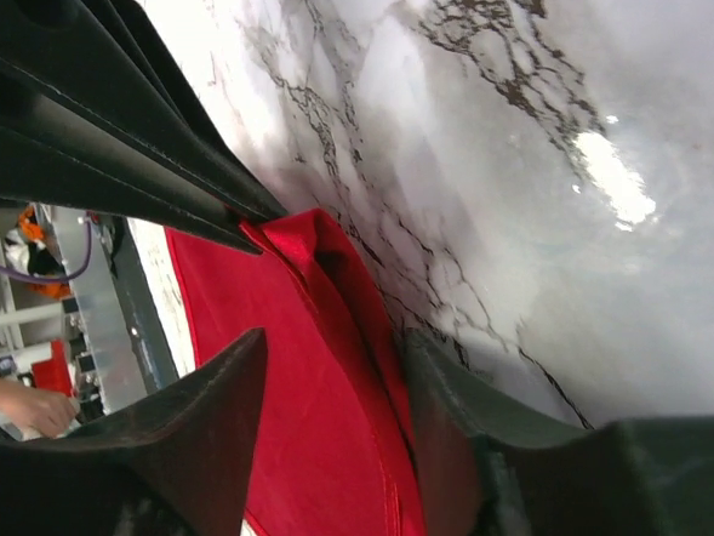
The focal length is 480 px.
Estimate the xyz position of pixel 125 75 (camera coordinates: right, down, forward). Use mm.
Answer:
(-46, -38, 94)

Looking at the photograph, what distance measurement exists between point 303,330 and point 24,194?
0.13 m

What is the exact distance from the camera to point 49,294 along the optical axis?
2.05 meters

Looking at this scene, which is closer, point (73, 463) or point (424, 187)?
point (73, 463)

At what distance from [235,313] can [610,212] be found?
208mm

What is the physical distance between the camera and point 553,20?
0.10 metres

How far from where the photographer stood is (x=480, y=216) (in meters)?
0.12

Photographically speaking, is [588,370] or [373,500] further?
[373,500]

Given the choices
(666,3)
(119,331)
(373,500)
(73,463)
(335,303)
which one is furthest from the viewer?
(119,331)

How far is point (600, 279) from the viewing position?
0.10 m

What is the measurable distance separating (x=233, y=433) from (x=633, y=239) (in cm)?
9.3

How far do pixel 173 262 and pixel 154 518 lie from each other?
290 millimetres

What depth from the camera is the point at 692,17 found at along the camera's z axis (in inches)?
3.23

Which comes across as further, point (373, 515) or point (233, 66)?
point (233, 66)

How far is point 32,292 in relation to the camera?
200.2 cm

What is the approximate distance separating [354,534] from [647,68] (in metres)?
0.20

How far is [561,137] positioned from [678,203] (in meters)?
0.03

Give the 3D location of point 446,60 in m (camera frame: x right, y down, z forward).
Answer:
(0.023, -0.054, 0.124)

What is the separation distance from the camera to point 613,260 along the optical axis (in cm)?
10.0

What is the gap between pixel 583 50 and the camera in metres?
0.10

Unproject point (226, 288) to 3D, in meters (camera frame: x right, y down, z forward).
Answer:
(-0.074, 0.011, 0.268)

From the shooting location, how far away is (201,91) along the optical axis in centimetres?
25.2

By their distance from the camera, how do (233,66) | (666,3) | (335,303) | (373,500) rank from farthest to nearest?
1. (233,66)
2. (373,500)
3. (335,303)
4. (666,3)
